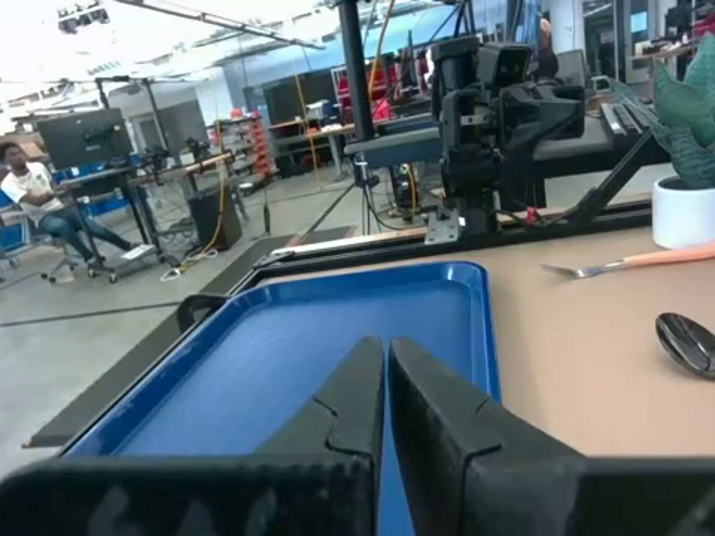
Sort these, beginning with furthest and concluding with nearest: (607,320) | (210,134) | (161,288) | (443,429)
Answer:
(210,134), (161,288), (607,320), (443,429)

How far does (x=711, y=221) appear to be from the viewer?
569 millimetres

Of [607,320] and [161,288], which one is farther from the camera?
[161,288]

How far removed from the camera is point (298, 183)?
576.1 cm

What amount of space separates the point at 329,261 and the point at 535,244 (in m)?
0.319

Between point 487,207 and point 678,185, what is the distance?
0.245 meters

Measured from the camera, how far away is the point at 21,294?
4.277m

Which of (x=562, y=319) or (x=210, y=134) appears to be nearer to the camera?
(x=562, y=319)

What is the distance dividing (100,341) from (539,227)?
9.570 ft

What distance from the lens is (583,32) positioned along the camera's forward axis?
4.658 meters

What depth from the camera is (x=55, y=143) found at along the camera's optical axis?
148.40 inches

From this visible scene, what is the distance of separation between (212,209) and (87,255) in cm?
124.5

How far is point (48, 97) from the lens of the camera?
16.420 ft

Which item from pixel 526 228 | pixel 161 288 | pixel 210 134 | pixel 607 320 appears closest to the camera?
pixel 607 320

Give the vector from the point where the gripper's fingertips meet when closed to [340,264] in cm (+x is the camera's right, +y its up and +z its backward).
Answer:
(-3.5, 2.6, -68.4)

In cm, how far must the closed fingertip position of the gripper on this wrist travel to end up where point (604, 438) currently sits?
29.4

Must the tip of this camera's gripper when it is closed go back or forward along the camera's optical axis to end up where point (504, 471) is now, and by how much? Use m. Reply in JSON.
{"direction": "back", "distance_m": 0.060}

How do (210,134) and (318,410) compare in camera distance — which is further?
(210,134)

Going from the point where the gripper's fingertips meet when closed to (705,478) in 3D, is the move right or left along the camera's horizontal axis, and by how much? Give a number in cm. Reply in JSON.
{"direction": "right", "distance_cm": 1.8}

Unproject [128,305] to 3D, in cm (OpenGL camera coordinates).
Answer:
(-166.4, -27.6, -343.5)

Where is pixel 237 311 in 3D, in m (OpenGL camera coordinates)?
(-0.165, -0.060, -0.658)

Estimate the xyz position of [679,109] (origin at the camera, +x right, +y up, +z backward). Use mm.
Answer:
(374, 184, -570)

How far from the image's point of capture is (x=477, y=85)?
0.606 metres

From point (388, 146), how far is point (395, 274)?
579mm

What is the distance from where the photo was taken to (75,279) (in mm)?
4399

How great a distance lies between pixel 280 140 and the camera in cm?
569.0

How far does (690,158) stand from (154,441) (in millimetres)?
665
